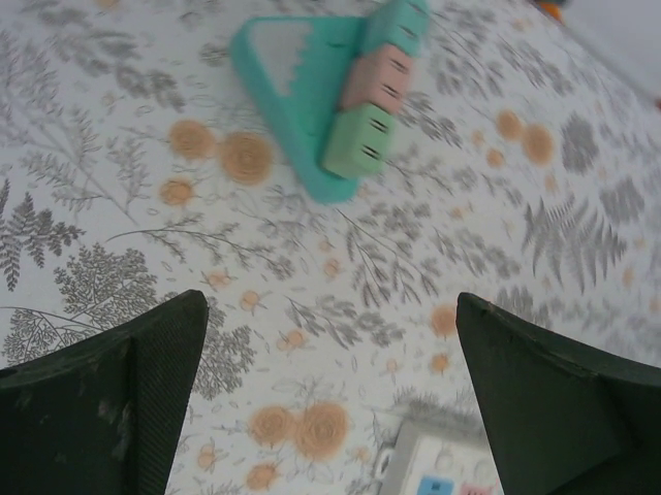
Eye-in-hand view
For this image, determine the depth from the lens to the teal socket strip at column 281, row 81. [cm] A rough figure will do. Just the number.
27
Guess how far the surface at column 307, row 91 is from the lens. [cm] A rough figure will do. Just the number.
27
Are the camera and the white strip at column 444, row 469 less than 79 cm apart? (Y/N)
Y
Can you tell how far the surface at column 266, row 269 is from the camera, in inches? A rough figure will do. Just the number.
12
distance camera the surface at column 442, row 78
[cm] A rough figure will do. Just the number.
37
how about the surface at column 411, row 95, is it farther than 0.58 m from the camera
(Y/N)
N
